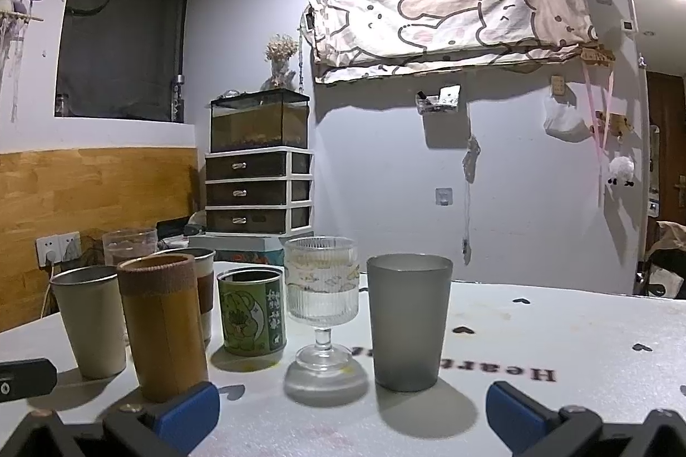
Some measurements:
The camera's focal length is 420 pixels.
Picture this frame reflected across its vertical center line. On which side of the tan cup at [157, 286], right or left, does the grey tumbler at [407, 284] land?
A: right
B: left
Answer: B: left
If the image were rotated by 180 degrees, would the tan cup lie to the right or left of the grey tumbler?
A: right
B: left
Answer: A: right
